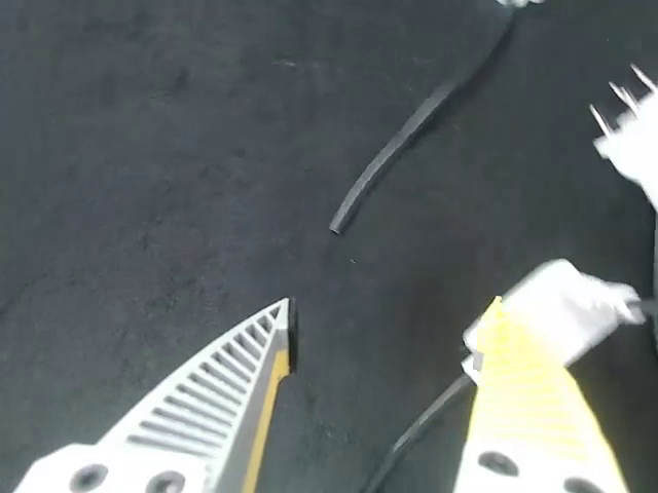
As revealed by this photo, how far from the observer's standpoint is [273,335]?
111 mm

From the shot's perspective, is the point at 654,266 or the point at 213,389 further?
the point at 654,266

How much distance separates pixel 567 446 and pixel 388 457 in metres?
0.124

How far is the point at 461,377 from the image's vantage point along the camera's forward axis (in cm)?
19.2

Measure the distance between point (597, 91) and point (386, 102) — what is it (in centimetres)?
9.3

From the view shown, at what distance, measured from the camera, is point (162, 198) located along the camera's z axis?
0.215 metres

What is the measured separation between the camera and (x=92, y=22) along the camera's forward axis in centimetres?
23.2

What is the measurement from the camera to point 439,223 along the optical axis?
7.98 inches

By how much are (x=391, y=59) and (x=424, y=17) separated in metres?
0.025

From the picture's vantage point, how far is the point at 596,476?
0.070 m

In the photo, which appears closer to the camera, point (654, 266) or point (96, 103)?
point (654, 266)

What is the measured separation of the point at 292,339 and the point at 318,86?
0.138 metres

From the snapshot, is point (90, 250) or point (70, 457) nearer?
point (70, 457)

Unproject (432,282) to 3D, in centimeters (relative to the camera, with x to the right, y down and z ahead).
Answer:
(4.9, 1.8, 19.9)

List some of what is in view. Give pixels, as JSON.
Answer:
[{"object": "white block", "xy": [561, 303]}]

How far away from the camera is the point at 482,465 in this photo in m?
0.075

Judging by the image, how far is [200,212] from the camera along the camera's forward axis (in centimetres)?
21.2

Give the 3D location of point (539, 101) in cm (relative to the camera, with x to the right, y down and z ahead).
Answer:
(9.8, -6.2, 20.8)
